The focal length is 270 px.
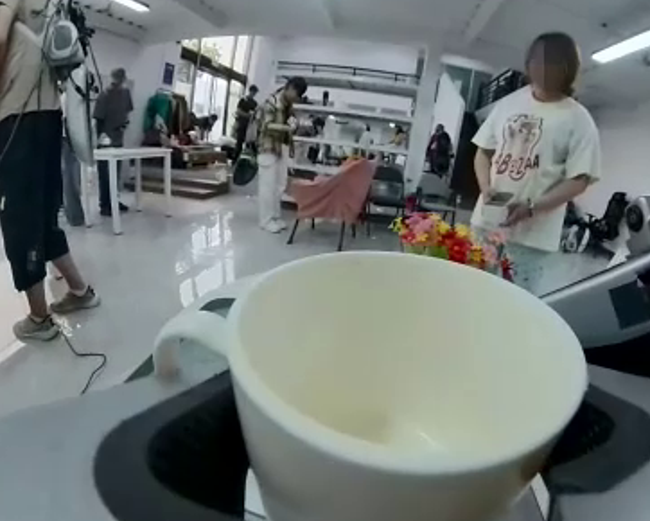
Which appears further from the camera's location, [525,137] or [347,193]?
[347,193]

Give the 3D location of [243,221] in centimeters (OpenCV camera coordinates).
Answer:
(-91.9, -41.8, 306.5)

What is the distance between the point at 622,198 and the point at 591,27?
2647 mm

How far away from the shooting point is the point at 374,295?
0.107 metres

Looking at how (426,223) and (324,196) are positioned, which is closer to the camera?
(426,223)

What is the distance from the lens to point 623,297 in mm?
74

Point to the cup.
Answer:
(399, 421)

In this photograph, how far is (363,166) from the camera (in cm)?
223.9

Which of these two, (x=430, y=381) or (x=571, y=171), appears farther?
(x=571, y=171)

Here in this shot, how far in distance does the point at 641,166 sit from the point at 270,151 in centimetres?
501.6

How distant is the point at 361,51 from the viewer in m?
3.863

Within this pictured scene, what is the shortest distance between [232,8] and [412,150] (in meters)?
3.278

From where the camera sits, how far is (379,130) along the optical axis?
11.061ft

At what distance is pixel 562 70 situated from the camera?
0.606 m

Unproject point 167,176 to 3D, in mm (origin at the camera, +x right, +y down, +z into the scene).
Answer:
(-1756, -864, 2836)

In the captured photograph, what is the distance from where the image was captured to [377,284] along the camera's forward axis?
0.348 feet

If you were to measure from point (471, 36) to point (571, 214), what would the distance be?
3.802 meters

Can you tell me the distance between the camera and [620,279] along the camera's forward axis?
0.075m
